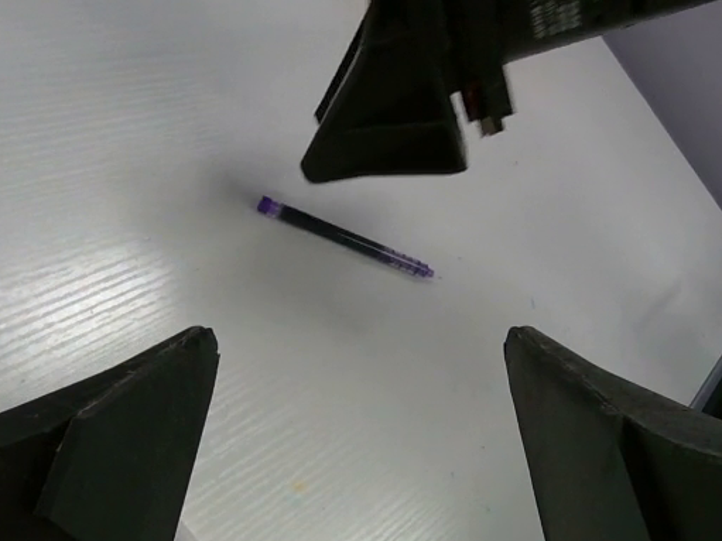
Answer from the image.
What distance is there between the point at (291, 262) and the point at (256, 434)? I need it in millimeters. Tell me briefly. Straight line: 94mm.
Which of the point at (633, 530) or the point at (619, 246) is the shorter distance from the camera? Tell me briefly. Should be the point at (633, 530).
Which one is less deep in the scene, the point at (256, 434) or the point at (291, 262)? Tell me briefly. The point at (256, 434).
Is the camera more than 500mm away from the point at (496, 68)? No.
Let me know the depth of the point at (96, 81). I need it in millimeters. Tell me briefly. 290mm or so.
